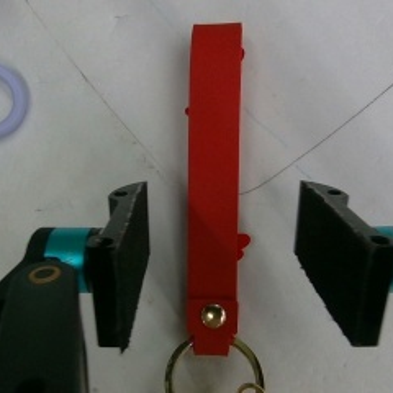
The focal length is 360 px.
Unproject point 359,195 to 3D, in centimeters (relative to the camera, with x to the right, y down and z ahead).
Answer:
(5.5, 0.0, 12.1)

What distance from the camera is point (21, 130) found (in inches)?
4.94

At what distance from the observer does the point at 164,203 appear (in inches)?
4.80

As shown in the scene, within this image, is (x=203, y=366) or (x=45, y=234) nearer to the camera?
(x=45, y=234)

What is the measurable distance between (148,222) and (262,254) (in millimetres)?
40

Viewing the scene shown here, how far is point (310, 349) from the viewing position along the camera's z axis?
0.383ft

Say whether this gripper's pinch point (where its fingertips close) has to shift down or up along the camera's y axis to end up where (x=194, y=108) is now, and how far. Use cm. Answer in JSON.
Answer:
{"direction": "up", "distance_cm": 3.4}

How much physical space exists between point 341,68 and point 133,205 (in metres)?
0.090

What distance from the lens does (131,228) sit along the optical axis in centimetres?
8.1

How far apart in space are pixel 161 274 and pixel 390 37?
115 millimetres

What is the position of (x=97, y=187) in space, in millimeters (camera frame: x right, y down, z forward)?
(-34, -3, 123)

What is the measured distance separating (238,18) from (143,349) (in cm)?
12.0

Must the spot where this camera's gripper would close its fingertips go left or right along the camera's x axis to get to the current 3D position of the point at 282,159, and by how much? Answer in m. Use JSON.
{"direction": "right", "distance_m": 0.024}

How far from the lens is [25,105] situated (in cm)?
12.5

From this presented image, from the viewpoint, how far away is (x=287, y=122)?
0.406 ft

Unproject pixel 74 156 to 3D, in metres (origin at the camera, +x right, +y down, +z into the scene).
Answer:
(-0.043, -0.014, 0.124)

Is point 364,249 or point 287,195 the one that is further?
point 287,195

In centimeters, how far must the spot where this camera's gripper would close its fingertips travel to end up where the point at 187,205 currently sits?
1.3

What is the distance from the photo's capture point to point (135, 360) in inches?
4.62

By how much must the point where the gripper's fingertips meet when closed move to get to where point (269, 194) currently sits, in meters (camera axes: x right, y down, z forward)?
(0.019, -0.007, 0.009)

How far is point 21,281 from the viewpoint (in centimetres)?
6.3

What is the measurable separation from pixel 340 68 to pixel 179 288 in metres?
0.094

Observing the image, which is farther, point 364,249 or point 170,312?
point 170,312

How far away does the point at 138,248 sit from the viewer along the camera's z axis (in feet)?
0.286
